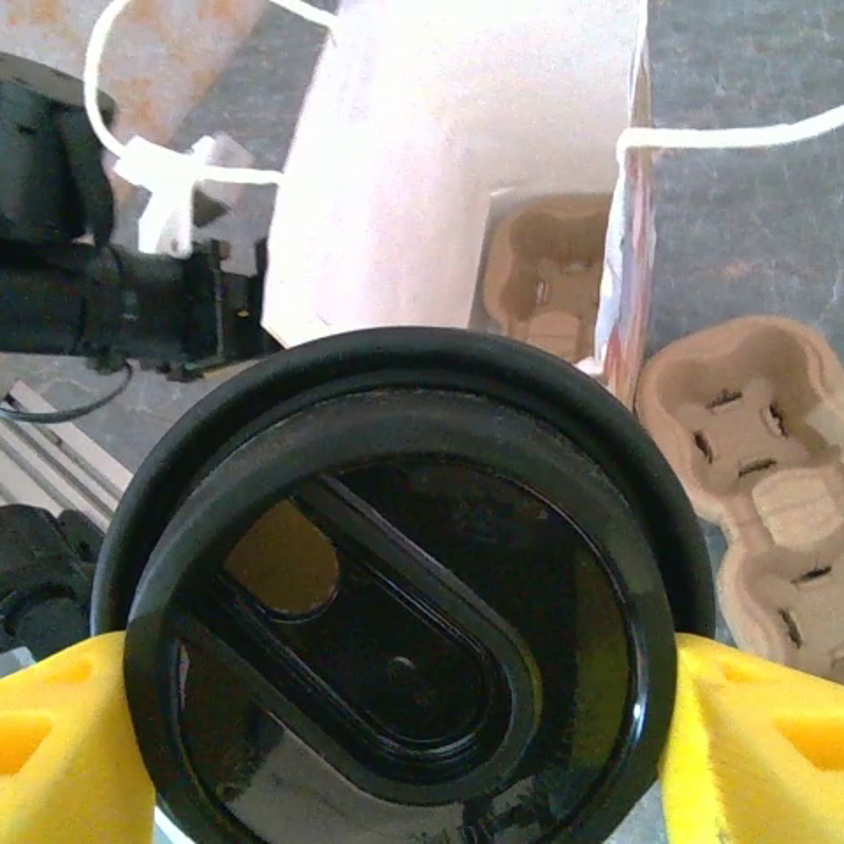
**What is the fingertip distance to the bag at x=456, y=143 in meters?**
Roughly 0.370 metres.

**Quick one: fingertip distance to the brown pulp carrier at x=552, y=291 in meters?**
Roughly 0.428 metres.

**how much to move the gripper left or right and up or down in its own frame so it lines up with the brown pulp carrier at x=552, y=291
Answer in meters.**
Right: 0.101 metres, then down: 0.062 metres.

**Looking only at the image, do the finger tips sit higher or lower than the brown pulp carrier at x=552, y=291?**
Lower.

